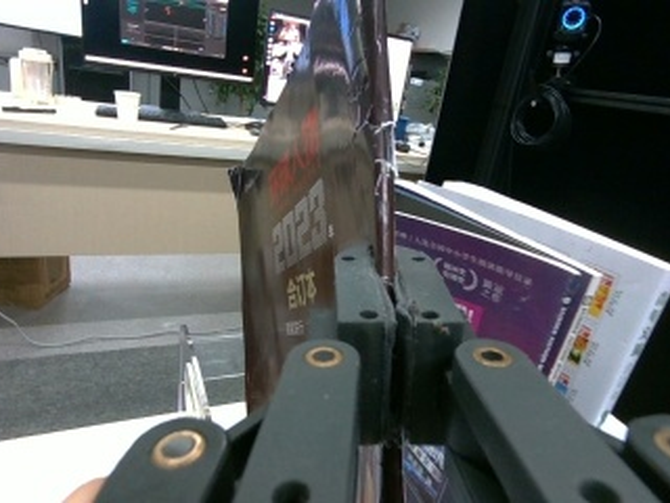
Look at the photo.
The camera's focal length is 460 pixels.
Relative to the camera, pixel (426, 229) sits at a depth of 27.4cm.
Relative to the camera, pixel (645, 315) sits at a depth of 25.7cm.
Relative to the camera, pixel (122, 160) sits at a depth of 137.4cm.
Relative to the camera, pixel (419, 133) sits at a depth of 201.3cm.
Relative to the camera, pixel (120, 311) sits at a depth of 179.8cm.
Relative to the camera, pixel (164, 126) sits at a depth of 149.5cm.
